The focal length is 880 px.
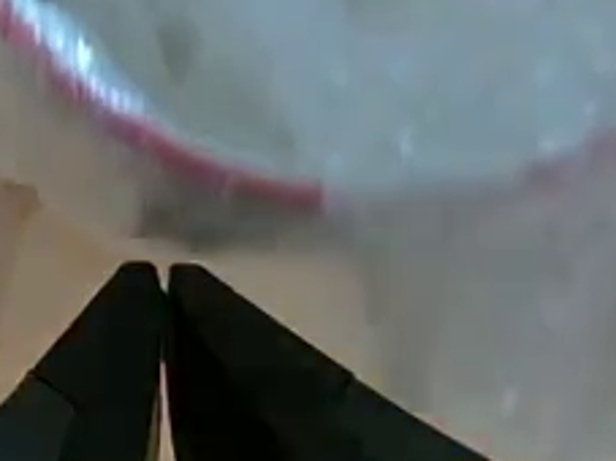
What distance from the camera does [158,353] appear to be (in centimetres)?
8.2

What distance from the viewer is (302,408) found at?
0.07 metres

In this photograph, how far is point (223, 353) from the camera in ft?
0.27

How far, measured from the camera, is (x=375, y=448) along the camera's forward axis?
67 millimetres

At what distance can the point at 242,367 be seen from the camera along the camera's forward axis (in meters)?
0.08

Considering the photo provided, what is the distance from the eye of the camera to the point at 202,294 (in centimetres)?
9.5
